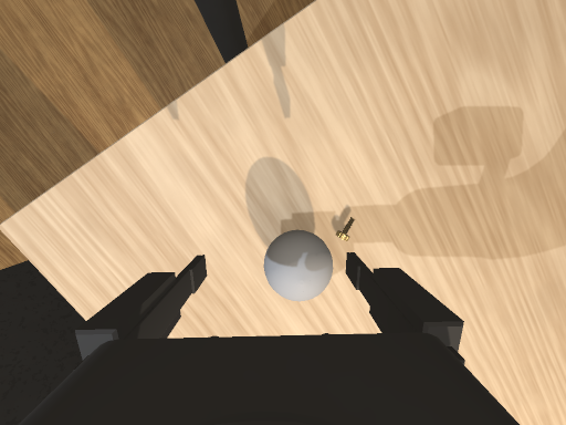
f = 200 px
> From the fingertips, how would one move along the gripper's axes to arrive at the ball? A rough figure will do.
Right: 17 mm; down: 12 mm; forward: 22 mm
> Say whether the arm needs to shift left or right to align with the bolt.
Right
> Along the approach axis only, how far from the fingertips to point x=534, y=353? A rough figure will do.
84 mm
> 45 mm forward along the gripper axis — would that still leave it short of point x=409, y=125?
Yep
> What is the separation between the fingertips and point x=364, y=71? A rough figure will do.
200 mm
